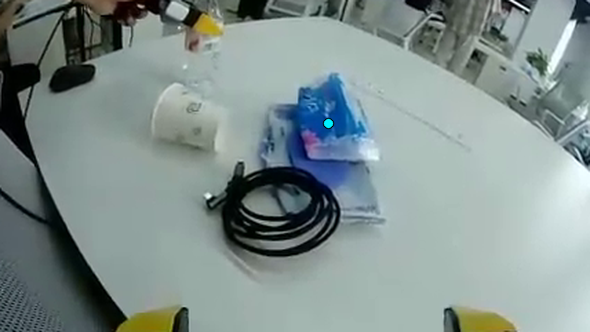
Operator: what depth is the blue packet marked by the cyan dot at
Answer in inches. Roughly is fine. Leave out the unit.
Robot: 14
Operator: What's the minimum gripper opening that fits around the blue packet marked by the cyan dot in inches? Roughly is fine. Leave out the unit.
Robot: 3
